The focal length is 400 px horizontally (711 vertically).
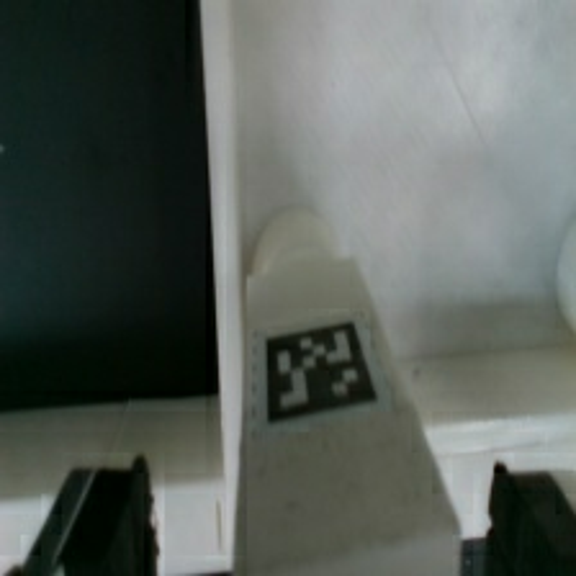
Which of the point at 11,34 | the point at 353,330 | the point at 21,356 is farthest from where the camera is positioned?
the point at 21,356

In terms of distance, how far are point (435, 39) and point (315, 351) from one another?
80 mm

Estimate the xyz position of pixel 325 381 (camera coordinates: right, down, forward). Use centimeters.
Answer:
(0.6, 1.0, 7.6)

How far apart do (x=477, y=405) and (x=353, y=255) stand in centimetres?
4.8

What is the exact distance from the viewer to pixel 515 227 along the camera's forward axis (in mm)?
144

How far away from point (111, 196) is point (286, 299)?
72 millimetres

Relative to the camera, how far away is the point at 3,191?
131 mm

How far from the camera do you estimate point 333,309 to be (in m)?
0.092

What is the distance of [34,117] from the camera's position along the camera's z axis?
12.7cm

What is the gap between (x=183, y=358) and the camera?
0.147 meters

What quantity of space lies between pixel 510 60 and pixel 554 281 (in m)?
0.050

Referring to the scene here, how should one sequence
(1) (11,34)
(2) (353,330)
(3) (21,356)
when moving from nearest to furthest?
1. (2) (353,330)
2. (1) (11,34)
3. (3) (21,356)

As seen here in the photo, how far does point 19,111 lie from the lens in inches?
4.98

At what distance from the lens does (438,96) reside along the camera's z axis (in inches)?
5.21

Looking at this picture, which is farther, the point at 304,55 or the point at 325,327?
the point at 304,55

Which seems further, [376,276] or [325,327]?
[376,276]

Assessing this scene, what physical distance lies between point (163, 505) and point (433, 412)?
8.6 centimetres

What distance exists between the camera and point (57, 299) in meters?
0.139

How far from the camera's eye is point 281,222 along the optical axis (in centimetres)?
13.2

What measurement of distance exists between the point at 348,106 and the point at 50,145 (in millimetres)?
95

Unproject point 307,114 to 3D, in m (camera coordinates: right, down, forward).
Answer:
(0.005, -0.030, 0.130)

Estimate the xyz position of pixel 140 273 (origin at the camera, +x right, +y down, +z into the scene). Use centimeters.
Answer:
(-5.2, -0.2, 14.0)
